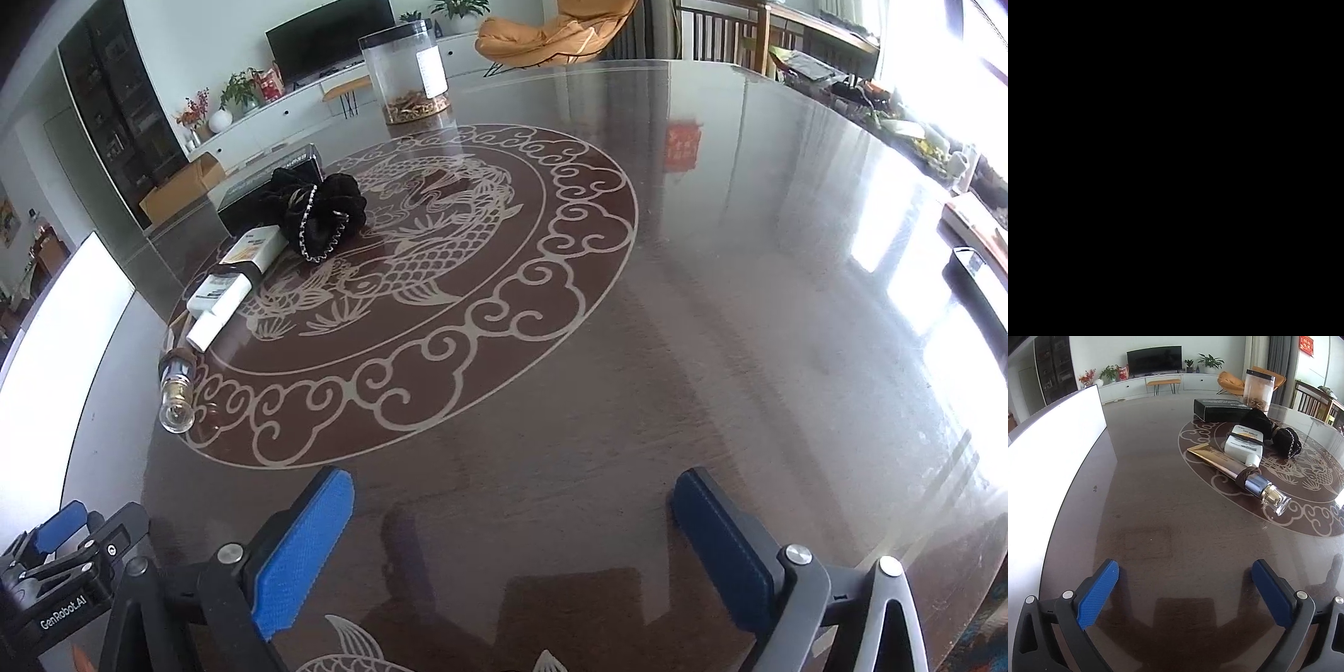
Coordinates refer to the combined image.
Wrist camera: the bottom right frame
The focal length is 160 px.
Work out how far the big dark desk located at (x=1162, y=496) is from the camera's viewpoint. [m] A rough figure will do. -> 0.16 m
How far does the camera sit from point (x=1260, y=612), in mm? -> 84 mm
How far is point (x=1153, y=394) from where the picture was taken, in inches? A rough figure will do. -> 86 in
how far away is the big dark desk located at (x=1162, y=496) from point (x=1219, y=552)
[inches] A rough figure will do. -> 3 in
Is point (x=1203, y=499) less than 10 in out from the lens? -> Yes
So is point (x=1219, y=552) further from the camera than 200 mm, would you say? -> No
